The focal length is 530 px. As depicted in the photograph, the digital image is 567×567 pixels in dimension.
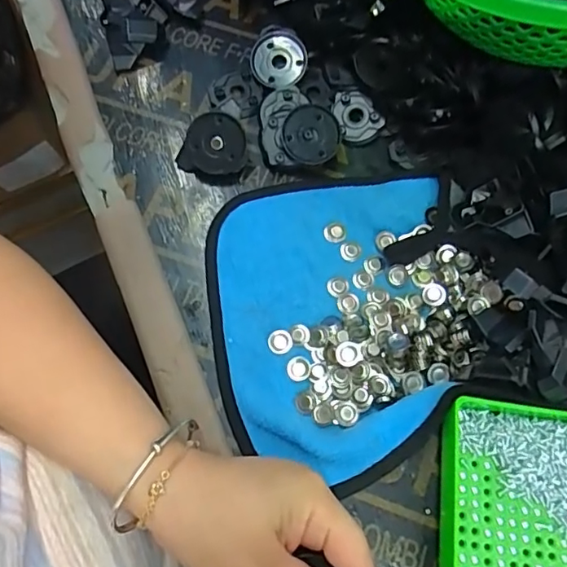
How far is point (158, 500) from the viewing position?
25.3 centimetres

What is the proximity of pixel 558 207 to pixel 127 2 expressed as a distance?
35.2cm

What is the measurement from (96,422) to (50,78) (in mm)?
273

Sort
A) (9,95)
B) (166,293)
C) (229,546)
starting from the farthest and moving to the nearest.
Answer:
(9,95), (166,293), (229,546)

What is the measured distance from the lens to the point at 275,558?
0.250 meters

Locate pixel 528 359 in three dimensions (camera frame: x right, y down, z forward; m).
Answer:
(0.141, 0.043, 0.305)

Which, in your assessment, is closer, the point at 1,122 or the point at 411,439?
the point at 411,439

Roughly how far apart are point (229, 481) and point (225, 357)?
9.6 centimetres

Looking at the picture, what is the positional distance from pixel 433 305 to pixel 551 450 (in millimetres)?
106

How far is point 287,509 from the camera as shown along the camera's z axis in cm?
25.7

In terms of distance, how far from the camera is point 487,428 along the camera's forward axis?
0.315 meters

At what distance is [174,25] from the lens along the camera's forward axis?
0.420m

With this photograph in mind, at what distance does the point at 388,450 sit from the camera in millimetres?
314

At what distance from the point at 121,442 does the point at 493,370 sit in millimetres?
199

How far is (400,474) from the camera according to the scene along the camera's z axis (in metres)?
0.326

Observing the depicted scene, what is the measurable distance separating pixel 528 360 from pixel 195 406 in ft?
0.651

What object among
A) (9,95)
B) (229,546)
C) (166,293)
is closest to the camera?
(229,546)

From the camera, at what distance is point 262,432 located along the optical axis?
327 millimetres

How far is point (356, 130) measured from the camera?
386mm

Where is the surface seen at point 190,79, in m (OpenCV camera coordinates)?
(-0.073, -0.160, 0.409)

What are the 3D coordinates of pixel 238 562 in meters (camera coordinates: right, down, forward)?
(-0.020, 0.126, 0.249)

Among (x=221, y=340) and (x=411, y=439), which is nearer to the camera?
(x=411, y=439)

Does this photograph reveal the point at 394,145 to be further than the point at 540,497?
Yes
